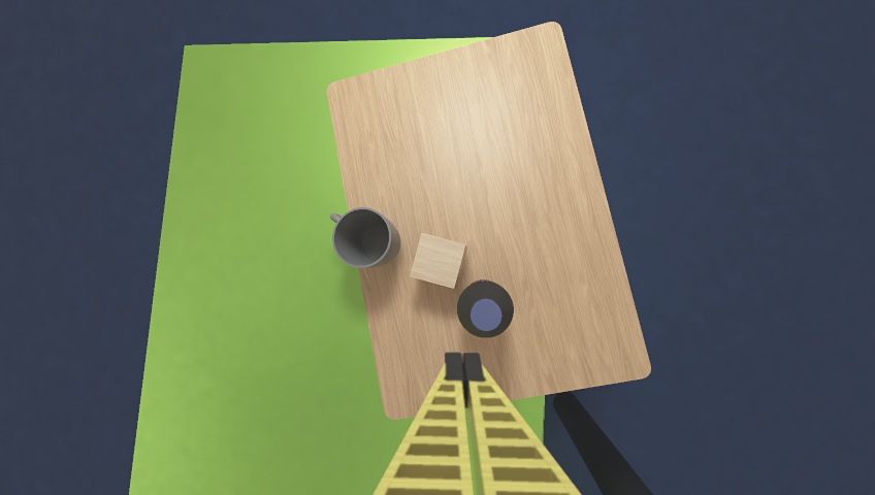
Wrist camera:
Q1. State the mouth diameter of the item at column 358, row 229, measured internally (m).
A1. 0.077

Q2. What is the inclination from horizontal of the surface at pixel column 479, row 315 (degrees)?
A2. 0

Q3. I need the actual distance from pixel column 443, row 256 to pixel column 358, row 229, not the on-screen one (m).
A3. 0.148

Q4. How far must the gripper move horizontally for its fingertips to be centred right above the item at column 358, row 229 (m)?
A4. 0.177

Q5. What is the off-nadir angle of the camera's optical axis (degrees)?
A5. 8

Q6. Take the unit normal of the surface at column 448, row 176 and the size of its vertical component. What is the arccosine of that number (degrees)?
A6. 0

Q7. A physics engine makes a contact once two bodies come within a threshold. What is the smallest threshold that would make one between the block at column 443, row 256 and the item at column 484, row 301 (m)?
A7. 0.013

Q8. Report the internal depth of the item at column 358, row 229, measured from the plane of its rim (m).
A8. 0.087

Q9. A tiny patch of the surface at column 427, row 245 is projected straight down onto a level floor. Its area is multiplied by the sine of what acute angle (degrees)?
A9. 90

